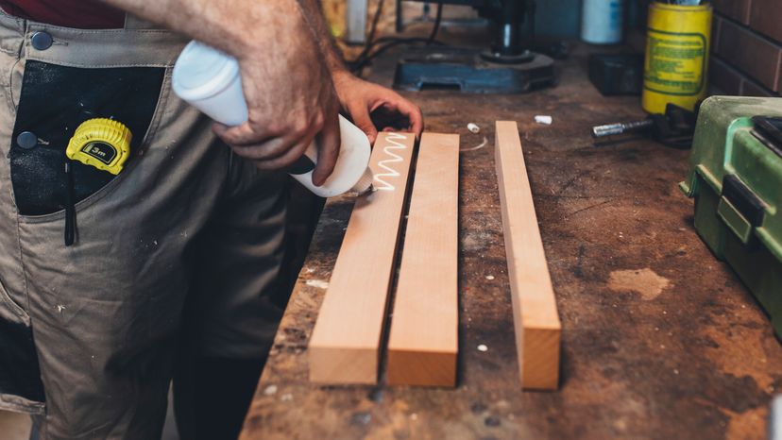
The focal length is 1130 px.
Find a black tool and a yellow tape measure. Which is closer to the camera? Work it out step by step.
Black tool: pixel (658, 127), depth ≈ 159.0 cm
Yellow tape measure: pixel (101, 144), depth ≈ 124.5 cm
Depths: 124.5 < 159.0
Closer to the camera: yellow tape measure
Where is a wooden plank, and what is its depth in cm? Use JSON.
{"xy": [527, 266], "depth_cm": 109.1}
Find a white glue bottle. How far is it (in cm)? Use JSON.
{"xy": [230, 110], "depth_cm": 108.8}
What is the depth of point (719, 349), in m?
1.06
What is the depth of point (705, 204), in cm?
124.7
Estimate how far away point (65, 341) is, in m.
1.33
